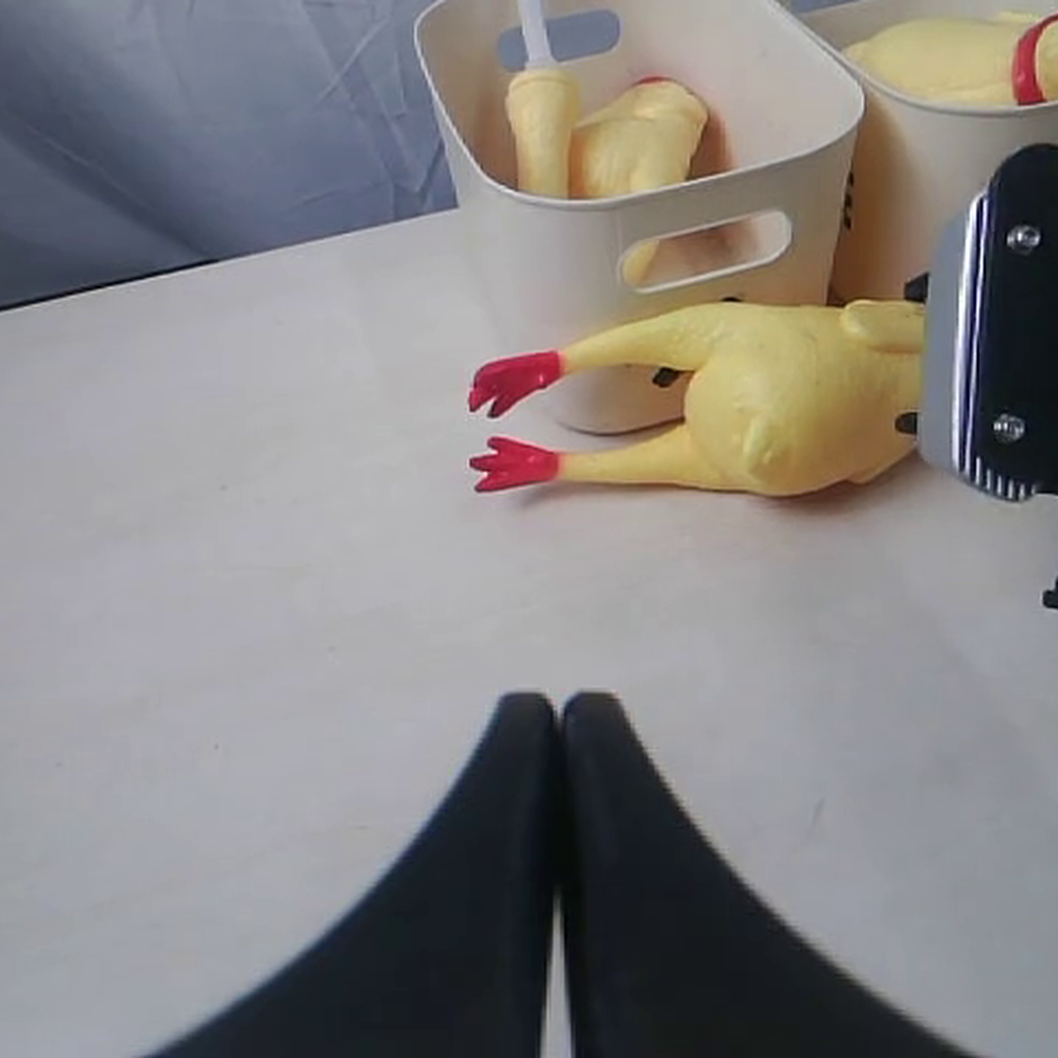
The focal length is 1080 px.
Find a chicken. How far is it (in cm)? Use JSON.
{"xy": [801, 391], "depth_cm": 45.0}
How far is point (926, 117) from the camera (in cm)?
47.8
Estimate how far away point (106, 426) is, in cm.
59.8
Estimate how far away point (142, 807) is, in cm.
42.9
